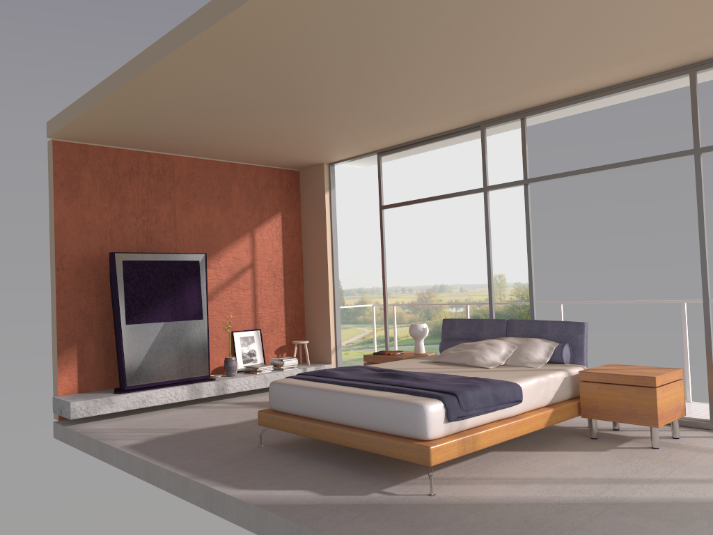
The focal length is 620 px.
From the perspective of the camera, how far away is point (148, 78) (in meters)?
5.17

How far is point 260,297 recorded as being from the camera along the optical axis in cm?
872

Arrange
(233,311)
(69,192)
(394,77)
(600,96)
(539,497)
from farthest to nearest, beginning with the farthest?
(233,311)
(69,192)
(600,96)
(394,77)
(539,497)

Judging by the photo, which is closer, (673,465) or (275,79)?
(673,465)

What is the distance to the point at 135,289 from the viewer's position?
709 cm

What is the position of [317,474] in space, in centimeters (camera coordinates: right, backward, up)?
(-28, -445, -149)

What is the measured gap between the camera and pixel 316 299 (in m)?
9.04

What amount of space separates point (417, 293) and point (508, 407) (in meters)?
21.4

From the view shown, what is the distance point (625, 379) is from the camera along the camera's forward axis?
4.88 m

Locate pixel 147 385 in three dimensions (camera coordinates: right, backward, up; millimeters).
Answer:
(-2392, -7059, -1349)

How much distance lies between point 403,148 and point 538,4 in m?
3.90

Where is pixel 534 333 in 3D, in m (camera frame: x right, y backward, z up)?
(1.73, -6.02, -0.64)

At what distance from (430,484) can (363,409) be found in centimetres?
75

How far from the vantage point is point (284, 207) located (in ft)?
29.8

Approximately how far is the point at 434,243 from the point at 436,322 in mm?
3312

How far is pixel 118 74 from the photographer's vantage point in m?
5.41

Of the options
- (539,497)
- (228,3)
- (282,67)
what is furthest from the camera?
(282,67)

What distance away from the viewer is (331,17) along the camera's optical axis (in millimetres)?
4162

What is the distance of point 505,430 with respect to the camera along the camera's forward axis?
448cm

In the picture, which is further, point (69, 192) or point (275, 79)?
point (69, 192)

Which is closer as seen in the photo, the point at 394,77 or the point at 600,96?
the point at 394,77

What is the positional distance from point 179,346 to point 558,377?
4.40 m

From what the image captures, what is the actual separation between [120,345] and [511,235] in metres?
21.5
